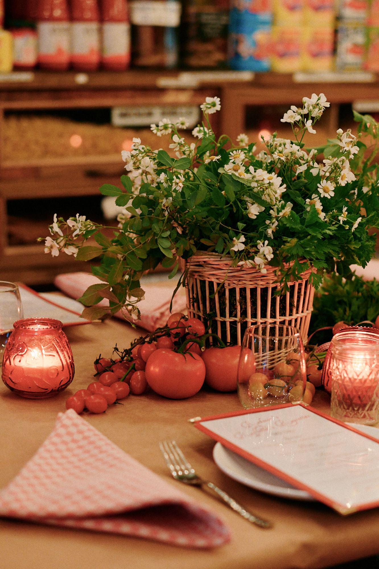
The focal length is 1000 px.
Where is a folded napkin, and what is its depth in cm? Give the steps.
Location: (146, 306)
Endpoints: (54, 280), (184, 309)
Apparent size = √((184 − 54)² + (309 − 280)²) = 133 px
Real size ≈ 21.9 cm
Distance from the camera = focal length × real size / apparent size = 1000 × 21.9 / 133 = 164.7 cm
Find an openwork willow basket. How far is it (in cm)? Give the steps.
Location: (243, 296)
Endpoints: (185, 285), (310, 311)
Apparent size = √((310 − 185)² + (311 − 285)²) = 128 px
Real size ≈ 16.8 cm
Distance from the camera = focal length × real size / apparent size = 1000 × 16.8 / 128 = 131.2 cm
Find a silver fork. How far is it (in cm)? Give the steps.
Location: (194, 480)
Endpoints: (159, 447), (271, 527)
Apparent size = √((271 − 159)² + (527 − 447)²) = 138 px
Real size ≈ 14.8 cm
Distance from the camera = focal length × real size / apparent size = 1000 × 14.8 / 138 = 107.2 cm
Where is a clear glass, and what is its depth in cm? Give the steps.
Location: (271, 366)
Endpoints: (265, 404), (277, 325)
Apparent size = √((277 − 265)² + (404 − 325)²) = 80 px
Real size ≈ 9.7 cm
Distance from the camera = focal length × real size / apparent size = 1000 × 9.7 / 80 = 121.2 cm
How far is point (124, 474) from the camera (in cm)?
102.7
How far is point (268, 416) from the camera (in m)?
1.17
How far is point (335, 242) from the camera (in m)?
1.29
